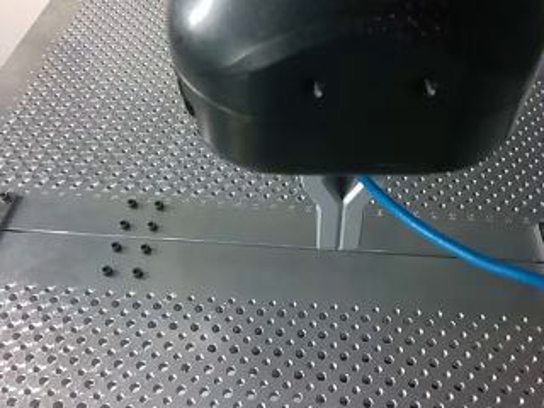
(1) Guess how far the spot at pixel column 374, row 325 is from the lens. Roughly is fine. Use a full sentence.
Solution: Judging by eye, the spot at pixel column 374, row 325 is 48 centimeters from the camera.
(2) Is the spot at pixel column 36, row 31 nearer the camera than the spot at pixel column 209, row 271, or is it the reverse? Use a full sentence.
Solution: Looking at the spot at pixel column 36, row 31 and the spot at pixel column 209, row 271, what sits nearer the lens is the spot at pixel column 209, row 271.
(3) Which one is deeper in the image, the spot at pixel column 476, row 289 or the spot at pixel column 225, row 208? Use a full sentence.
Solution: As for the spot at pixel column 225, row 208 and the spot at pixel column 476, row 289, the farther away is the spot at pixel column 225, row 208.
